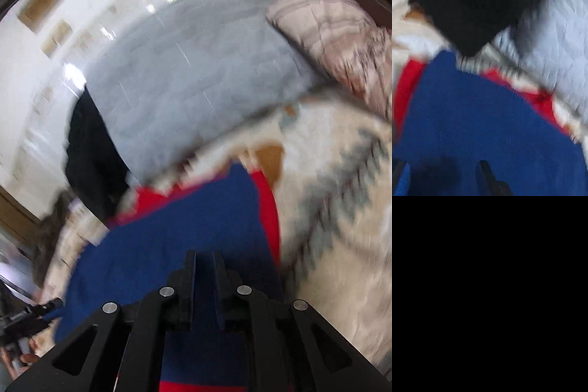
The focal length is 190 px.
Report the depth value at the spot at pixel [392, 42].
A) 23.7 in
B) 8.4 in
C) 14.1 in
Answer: B)
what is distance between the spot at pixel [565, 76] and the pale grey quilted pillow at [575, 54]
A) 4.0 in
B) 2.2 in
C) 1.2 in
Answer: B)
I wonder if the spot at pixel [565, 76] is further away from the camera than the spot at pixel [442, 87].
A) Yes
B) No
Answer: A)
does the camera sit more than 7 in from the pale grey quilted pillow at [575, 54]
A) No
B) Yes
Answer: B)
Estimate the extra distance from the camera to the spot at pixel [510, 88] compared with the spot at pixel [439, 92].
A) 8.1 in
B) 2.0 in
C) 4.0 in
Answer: C)
